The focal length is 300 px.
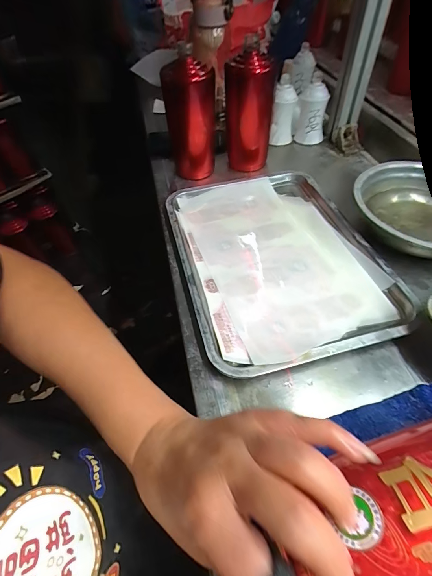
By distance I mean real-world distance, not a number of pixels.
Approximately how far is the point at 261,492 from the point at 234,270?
29.8 cm

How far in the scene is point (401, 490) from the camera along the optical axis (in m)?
0.161

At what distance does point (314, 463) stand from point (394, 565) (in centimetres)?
6.3

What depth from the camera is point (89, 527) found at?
0.195 m

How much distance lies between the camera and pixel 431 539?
0.485ft

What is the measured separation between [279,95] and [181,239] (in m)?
0.391

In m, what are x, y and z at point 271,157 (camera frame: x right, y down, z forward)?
(0.122, -0.286, 0.667)

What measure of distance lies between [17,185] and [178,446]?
40.02 inches

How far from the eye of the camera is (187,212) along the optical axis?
1.636 ft

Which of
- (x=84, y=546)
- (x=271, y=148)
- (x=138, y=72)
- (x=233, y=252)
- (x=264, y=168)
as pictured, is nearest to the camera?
(x=84, y=546)

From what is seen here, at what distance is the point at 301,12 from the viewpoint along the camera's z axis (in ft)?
2.793

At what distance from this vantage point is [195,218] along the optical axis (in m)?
0.493

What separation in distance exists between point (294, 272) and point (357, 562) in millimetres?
309

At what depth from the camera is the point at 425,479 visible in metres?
0.162

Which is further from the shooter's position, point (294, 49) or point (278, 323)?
point (294, 49)

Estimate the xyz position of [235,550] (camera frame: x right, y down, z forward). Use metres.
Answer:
(0.009, 0.118, 0.136)

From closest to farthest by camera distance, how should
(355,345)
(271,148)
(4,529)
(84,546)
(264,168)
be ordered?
(4,529)
(84,546)
(355,345)
(264,168)
(271,148)

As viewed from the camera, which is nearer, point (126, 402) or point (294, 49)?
point (126, 402)

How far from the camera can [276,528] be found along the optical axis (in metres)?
0.130

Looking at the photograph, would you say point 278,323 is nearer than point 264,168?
Yes

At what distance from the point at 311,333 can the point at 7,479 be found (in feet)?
0.956

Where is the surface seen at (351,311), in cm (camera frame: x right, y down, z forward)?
(16.5, 2.8, 36.8)

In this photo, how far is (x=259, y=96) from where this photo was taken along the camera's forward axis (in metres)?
0.524
